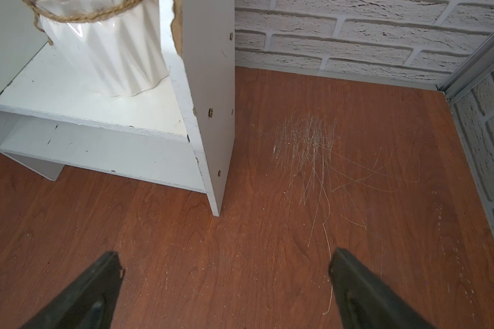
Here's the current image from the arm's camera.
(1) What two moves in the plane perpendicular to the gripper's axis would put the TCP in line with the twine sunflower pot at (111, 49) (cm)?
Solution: 8.6 cm to the left and 6.7 cm up
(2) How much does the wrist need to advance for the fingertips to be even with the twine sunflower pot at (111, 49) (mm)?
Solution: 107 mm
